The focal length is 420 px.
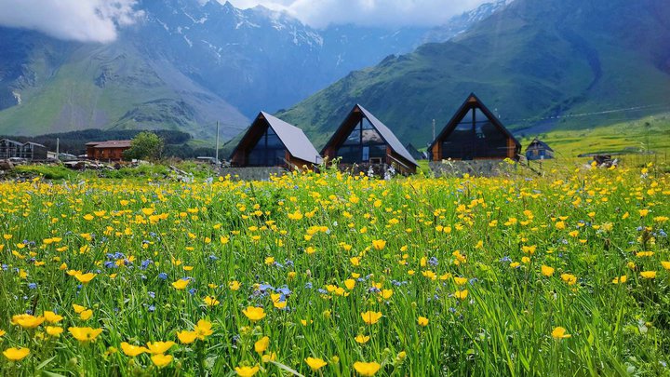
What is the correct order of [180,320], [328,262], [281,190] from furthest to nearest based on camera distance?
[281,190]
[328,262]
[180,320]

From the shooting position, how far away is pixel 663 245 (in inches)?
131

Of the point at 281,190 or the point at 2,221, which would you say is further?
the point at 281,190

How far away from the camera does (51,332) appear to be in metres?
1.20

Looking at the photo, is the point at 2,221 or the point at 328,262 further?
the point at 2,221

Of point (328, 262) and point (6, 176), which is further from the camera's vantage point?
point (6, 176)

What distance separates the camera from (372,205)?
15.6ft

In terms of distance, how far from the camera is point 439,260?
3.09m

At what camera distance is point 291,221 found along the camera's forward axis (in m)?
4.64

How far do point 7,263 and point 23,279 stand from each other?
0.34m

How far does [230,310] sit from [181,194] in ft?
14.6

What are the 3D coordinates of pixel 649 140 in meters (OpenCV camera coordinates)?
(5.56, -0.86, 7.39)

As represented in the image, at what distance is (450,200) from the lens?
518 cm

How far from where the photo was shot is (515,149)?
108 feet

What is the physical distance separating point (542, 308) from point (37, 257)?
3.56m

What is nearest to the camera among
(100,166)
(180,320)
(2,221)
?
(180,320)

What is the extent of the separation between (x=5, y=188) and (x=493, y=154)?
31.6m

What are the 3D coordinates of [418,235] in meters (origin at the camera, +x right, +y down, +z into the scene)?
(0.72, 0.41, 3.60)

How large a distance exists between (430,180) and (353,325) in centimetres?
654

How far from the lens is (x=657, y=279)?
2.82 metres

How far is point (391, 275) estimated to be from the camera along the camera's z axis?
279 centimetres

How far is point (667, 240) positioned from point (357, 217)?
2.66 meters

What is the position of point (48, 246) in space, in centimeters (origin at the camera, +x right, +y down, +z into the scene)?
(-249, 50, 364)
